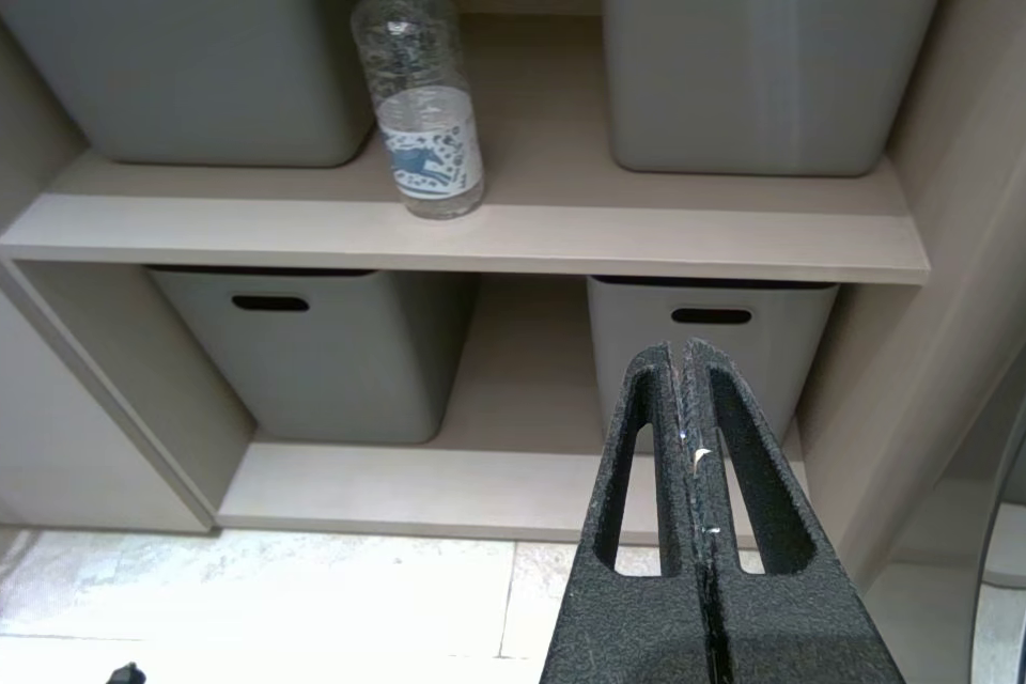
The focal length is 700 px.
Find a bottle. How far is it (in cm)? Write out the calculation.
Pixel: (407, 39)
Edges: (376, 114), (469, 98)
Size in the image = √((469 − 376)² + (114 − 98)²) = 94 px
True size ≈ 6.7 cm
Depth = focal length × true size / size in the image = 700 × 6.7 / 94 = 49.9 cm
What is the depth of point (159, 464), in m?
0.747
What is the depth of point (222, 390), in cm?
84.8
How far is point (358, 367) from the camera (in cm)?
79.0
